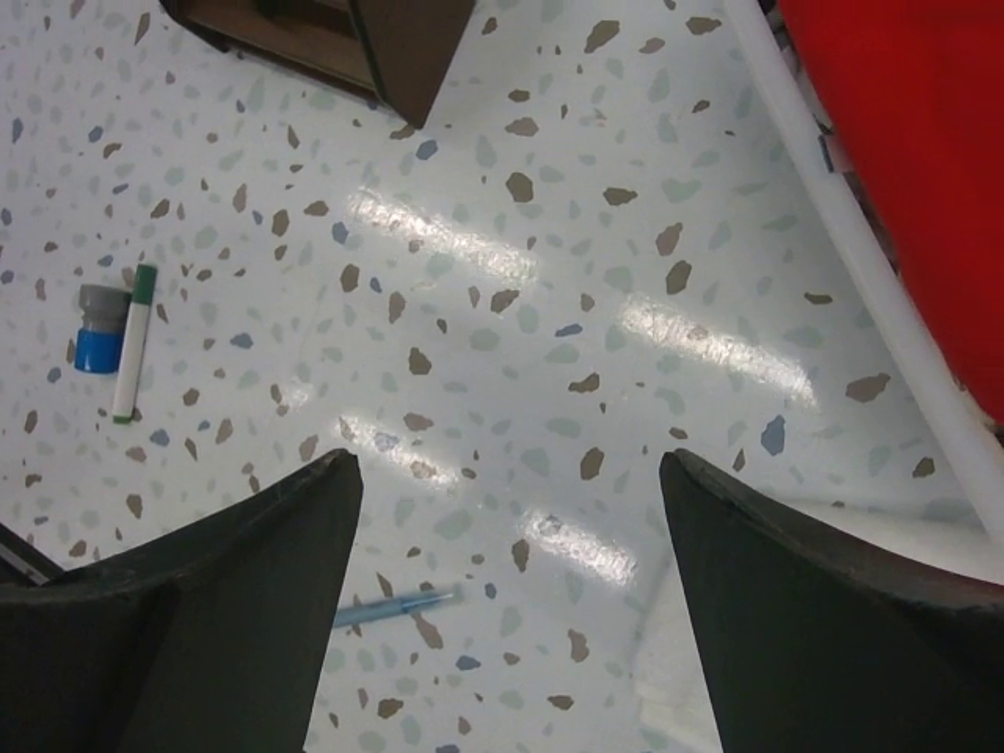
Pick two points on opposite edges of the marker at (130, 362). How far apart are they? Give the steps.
Real span ≈ 12.0 cm
Edges: (121, 422), (147, 265)
Span in the image = √((147 - 121)² + (422 - 265)²) = 159 px
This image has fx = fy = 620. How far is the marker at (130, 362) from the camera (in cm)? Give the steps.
Distance = focal length · real span / span in the image = 620 · 12.0 / 159 = 46.8 cm
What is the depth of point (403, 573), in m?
0.400
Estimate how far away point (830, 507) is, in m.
0.321
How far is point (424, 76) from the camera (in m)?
0.381
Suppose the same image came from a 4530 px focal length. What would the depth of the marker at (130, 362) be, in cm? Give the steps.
Distance = focal length · real span / span in the image = 4530 · 12.0 / 159 = 341.9 cm
